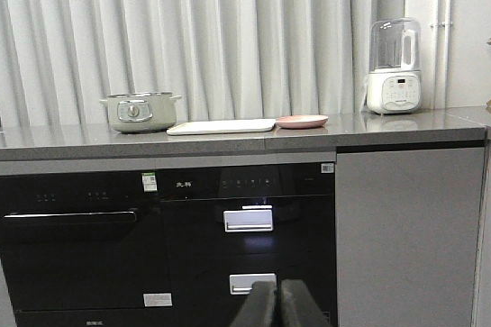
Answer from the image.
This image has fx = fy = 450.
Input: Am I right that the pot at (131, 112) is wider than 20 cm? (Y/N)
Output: N
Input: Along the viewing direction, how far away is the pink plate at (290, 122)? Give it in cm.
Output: 160 cm.
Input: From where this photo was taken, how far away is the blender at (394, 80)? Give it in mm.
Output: Around 1753 mm.
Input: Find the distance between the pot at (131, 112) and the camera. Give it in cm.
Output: I'd estimate 160 cm.
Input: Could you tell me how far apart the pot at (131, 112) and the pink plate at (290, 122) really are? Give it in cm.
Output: Around 57 cm, point to point.
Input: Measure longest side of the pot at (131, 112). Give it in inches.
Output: About 9 in.
